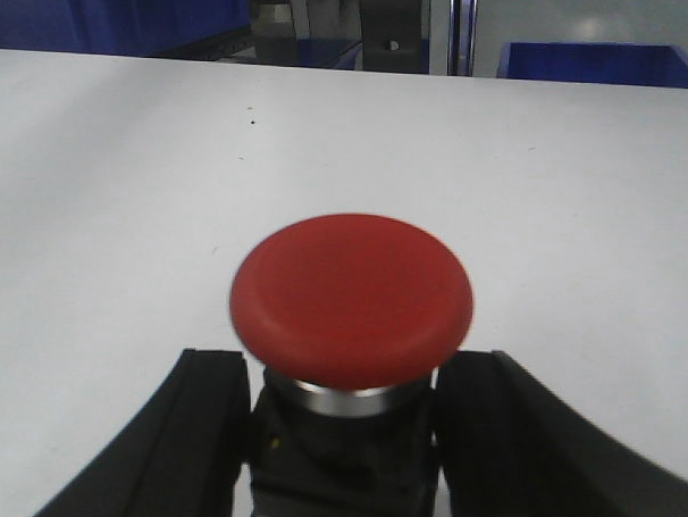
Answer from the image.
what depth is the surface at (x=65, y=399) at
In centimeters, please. 15.9 cm.
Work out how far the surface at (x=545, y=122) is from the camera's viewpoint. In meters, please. 0.261 m.
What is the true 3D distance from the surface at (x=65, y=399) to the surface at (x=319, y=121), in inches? 6.8 in.
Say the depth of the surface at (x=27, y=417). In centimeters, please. 15.5 cm.
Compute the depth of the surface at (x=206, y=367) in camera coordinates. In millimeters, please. 104 mm.
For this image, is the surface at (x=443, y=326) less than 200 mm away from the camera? Yes.
